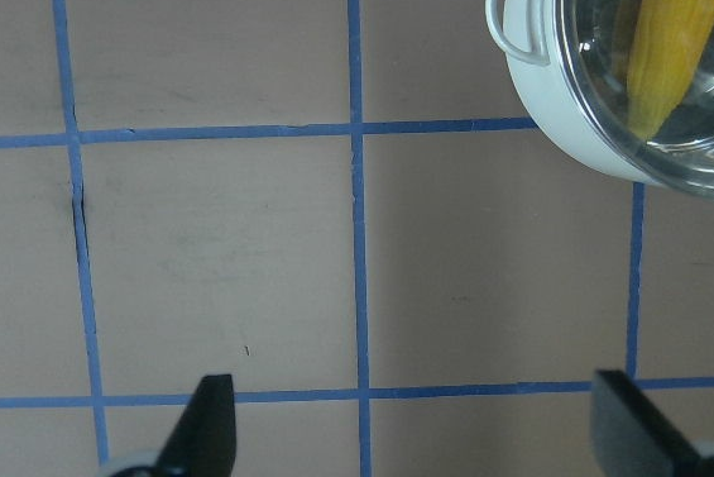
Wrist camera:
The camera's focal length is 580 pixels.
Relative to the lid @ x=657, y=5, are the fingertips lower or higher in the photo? lower
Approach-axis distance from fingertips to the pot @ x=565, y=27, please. 0.205 m
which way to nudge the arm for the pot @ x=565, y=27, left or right right
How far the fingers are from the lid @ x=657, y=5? 0.352 m
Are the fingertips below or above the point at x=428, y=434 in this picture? above
